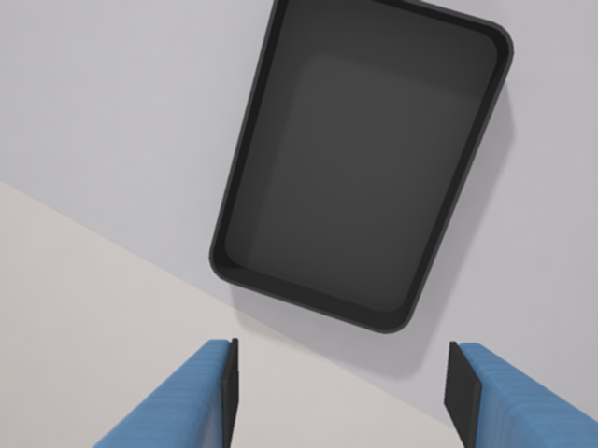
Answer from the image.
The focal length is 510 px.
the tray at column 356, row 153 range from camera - 39.7cm
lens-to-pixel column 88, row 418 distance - 50.1cm
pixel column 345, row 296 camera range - 42.8cm
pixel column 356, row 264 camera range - 41.9cm
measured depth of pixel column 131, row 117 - 41.9cm
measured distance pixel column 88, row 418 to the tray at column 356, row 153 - 36.5cm
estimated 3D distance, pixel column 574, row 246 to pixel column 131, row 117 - 36.5cm
